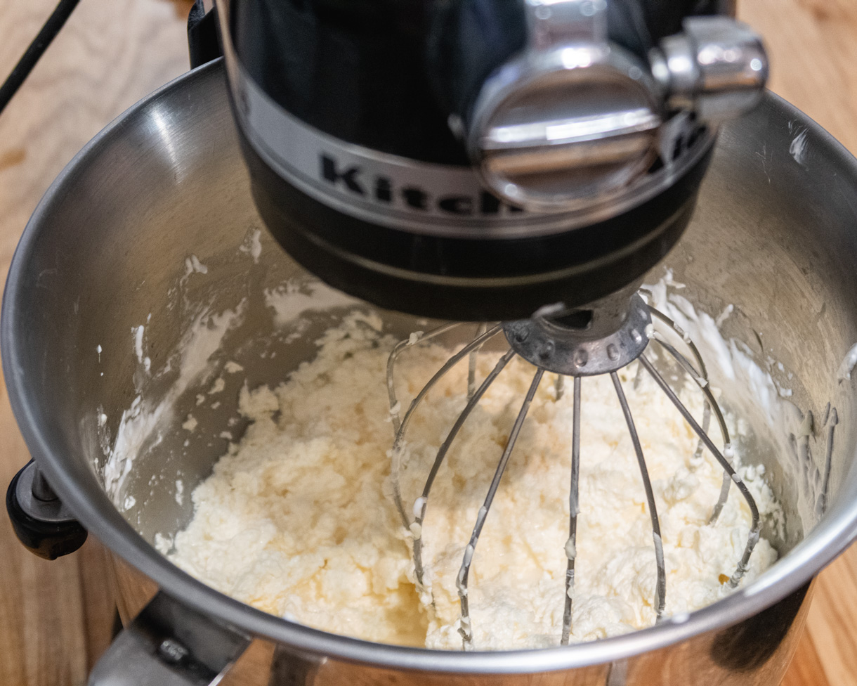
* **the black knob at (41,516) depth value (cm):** 37.7
